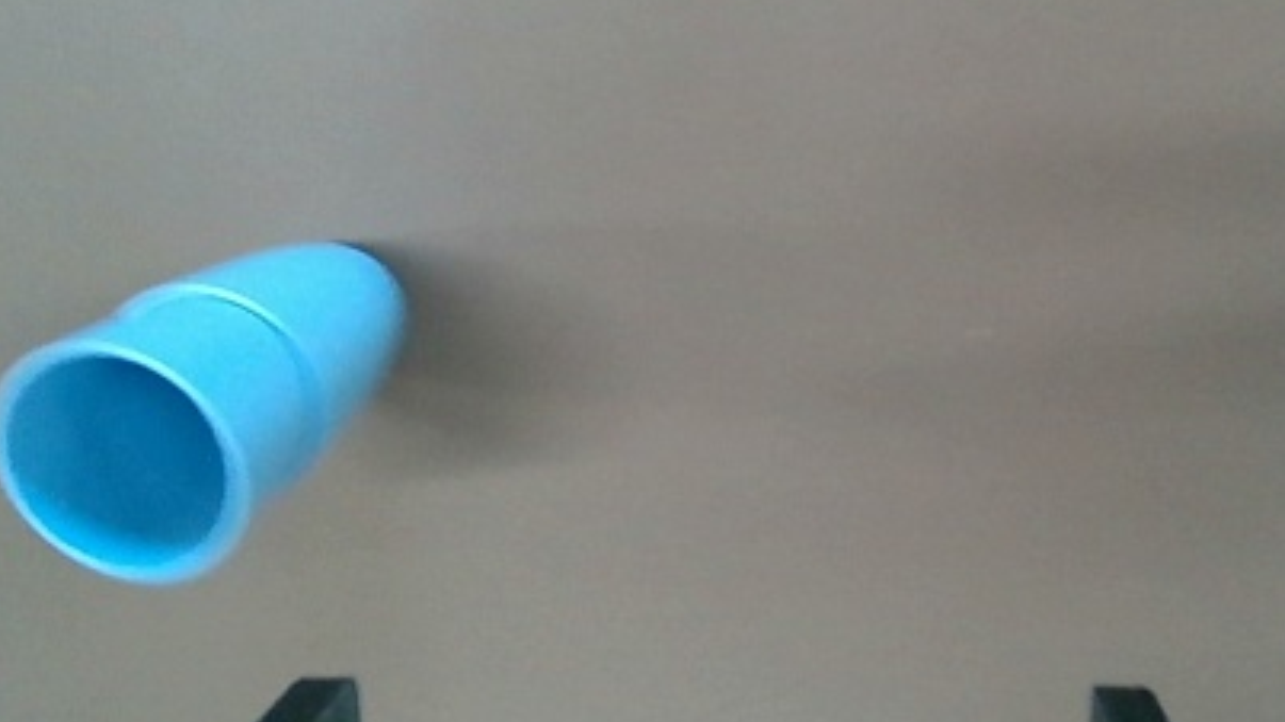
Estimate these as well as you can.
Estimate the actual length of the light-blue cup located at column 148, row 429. 15.4 cm
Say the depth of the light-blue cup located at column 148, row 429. 41.8 cm
